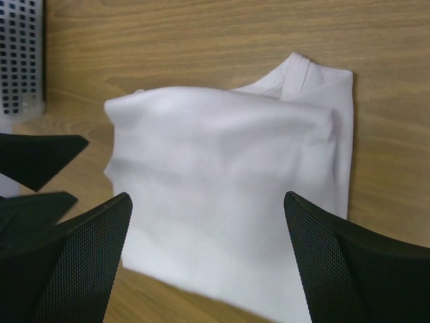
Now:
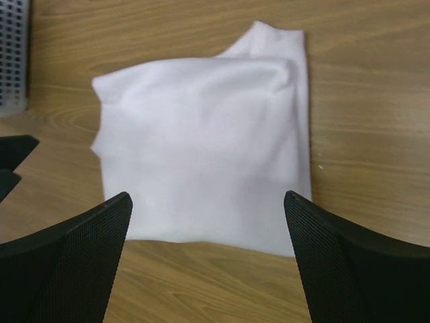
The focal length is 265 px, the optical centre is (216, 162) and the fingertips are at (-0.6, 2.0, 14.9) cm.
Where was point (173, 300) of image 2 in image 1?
out of view
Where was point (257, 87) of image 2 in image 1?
[289, 135]
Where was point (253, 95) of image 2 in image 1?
[283, 144]
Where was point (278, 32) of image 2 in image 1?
[320, 70]
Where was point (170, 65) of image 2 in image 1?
[188, 95]
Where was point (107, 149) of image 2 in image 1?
[120, 175]
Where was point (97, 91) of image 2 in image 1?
[110, 114]
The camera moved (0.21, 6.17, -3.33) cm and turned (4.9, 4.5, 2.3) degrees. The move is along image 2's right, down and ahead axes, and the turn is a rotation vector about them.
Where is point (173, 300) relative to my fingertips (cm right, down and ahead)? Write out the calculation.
Same point in image 1: out of view, so can't triangulate
Depth by eye: about 33.9 cm
Right of the camera: about -5.7 cm
Down from the camera: about 17.8 cm
From the fingertips = (right, down, depth) - fingertips = (-5.7, 17.8, 33.9) - (-0.6, 2.0, 14.9) = (-5.1, 15.8, 19.0) cm
Between the fingers? no
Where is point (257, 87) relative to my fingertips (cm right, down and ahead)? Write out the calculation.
Same point in image 1: (289, 135)
Lens distortion: small
Without the rotation = (289, 135) rotated by (-4.9, -4.5, -2.3) degrees = (266, 156)
Disparity in y = 156 - 87 = 69 px
Pixels from centre = 156 - 162 = -6 px
Depth = (focal length * move down - pixels from centre * move ahead) / disparity = (265 * 6.17 - (-6) * (-3.33)) / 69 = (1635.05 - 19.98) / 69 = 1615.07 / 69 = 23.4 cm
Right of the camera = (x - centre x) * depth / focal length = (257 - 216) * 23.4 / 265 = 3.6 cm
Down from the camera = (y - centre y) * depth / focal length = (87 - 162) * 23.4 / 265 = -6.6 cm
From the fingertips = (right, down, depth) - fingertips = (3.6, -6.6, 23.4) - (-0.6, 2.0, 14.9) = (4.2, -8.6, 8.5) cm
Between the fingers? no
